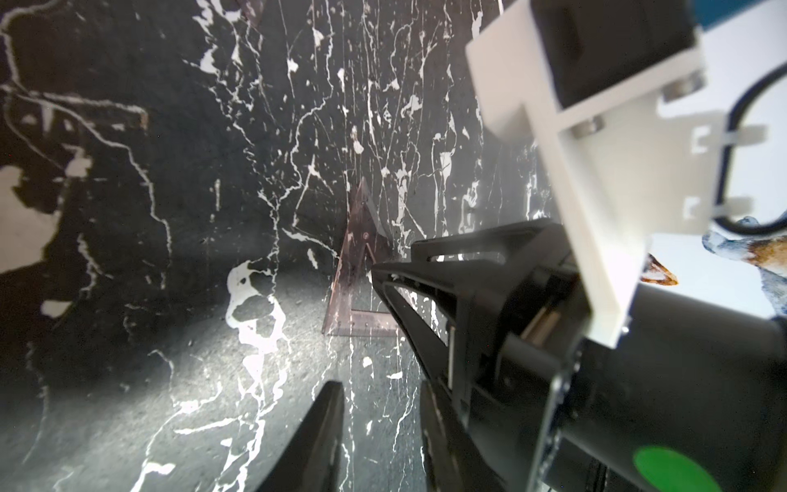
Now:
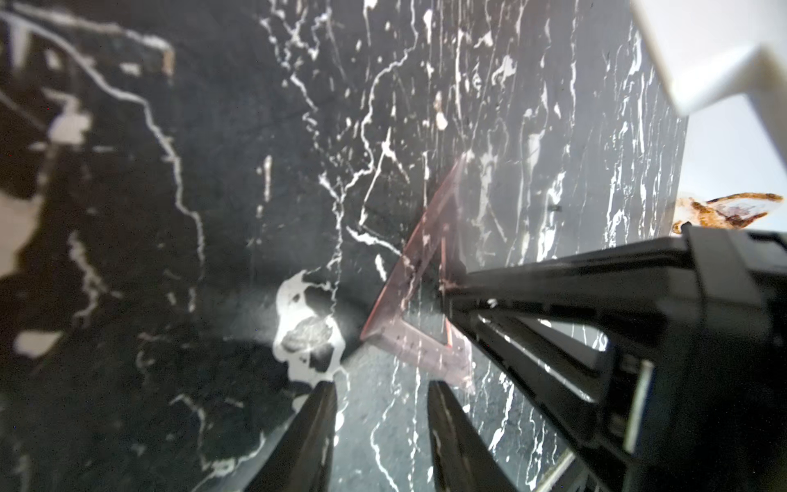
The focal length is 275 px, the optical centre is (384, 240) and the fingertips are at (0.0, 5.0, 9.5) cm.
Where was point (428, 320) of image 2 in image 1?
[357, 300]
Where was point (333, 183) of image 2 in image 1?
[269, 196]
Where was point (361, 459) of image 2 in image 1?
[304, 410]
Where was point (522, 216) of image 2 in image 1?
[440, 217]
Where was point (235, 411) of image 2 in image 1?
[197, 363]
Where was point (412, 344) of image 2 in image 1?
[344, 319]
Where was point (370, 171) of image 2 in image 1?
[299, 187]
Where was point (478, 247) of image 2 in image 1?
[399, 242]
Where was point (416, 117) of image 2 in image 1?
[336, 145]
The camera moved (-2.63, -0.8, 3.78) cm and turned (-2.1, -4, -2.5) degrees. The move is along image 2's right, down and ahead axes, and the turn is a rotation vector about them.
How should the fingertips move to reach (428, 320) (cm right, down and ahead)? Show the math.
Same point in image 1: (357, 300)
Lens distortion: small
With the camera's turn undone = (357, 300) rotated by (2.1, 4, 2.5) degrees = (374, 288)
Shift in x = 374 - 428 = -54 px
Pixels from centre = 374 - 384 = -10 px
Depth = (focal length * move right - pixels from centre * move ahead) / shift = (275 * (-2.63) - (-10) * 3.78) / (-54) = (-723.25 - (-37.8)) / (-54) = -685.45 / (-54) = 12.7 cm
Right of the camera ~ 2.0 cm
Down from the camera ~ 3.5 cm
Offset = (right, down, depth) - fingertips = (2.0, 3.5, 12.7) - (0.0, 5.0, 9.5) = (2.0, -1.5, 3.2) cm
Is that point where the fingertips would close? no
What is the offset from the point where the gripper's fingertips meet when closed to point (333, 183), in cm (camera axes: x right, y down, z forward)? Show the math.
Same point in image 1: (269, 196)
Lens distortion: small
With the camera's turn undone = (269, 196) rotated by (2.1, 4, 2.5) degrees = (292, 182)
Shift in x = 292 - 333 = -41 px
Pixels from centre = 292 - 384 = -92 px
Depth = (focal length * move right - pixels from centre * move ahead) / shift = (275 * (-2.63) - (-92) * 3.78) / (-41) = (-723.25 - (-347.76)) / (-41) = -375.49 / (-41) = 9.2 cm
Right of the camera = (x - centre x) * depth / focal length = (333 - 384) * 9.2 / 275 = -1.7 cm
Down from the camera = (y - centre y) * depth / focal length = (183 - 240) * 9.2 / 275 = -1.9 cm
Offset = (right, down, depth) - fingertips = (-1.7, -1.9, 9.2) - (0.0, 5.0, 9.5) = (-1.7, -6.9, -0.3) cm
Is that point where the fingertips would close? no
